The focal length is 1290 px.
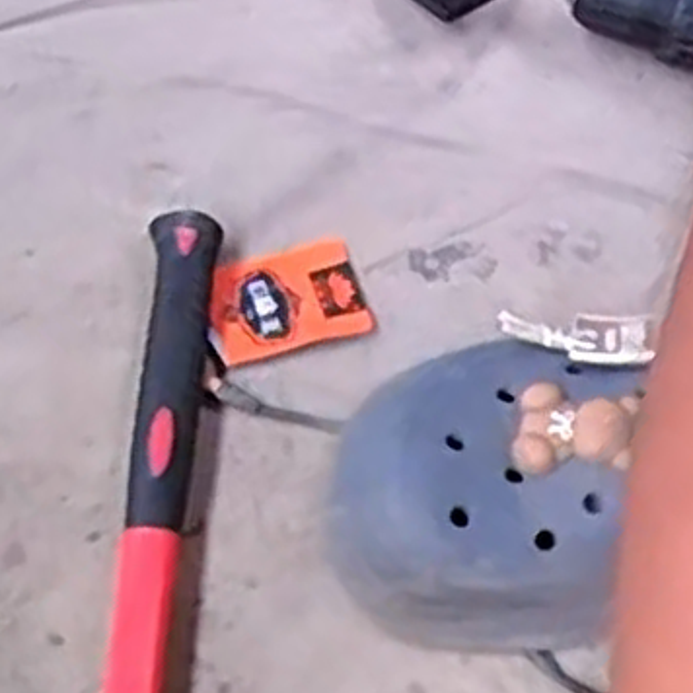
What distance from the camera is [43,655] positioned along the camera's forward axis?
0.459 m

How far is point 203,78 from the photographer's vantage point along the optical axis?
1.948 feet

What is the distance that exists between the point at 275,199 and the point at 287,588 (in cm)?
17.4

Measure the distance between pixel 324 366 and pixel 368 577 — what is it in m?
0.102

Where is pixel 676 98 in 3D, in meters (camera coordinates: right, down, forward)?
(0.148, -0.112, 0.585)

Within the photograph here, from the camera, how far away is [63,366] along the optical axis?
0.514 m

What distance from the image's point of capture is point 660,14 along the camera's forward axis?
1.902 feet

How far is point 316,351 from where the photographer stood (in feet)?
1.712

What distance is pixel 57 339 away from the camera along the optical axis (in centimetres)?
51.9

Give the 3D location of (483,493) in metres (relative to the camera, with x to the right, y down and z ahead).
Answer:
(0.046, 0.050, 0.444)

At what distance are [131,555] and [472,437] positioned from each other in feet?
0.419

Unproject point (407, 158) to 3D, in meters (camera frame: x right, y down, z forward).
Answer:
(0.027, -0.084, 0.578)

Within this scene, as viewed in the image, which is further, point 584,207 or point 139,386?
point 584,207

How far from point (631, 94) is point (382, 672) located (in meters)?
0.291

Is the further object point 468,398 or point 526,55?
point 526,55

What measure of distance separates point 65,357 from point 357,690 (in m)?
0.173

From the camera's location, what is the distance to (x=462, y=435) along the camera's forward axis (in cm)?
45.5

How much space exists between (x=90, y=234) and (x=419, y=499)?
0.642ft

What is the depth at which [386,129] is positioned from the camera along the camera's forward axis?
58.6cm

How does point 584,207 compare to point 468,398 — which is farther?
point 584,207

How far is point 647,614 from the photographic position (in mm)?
231
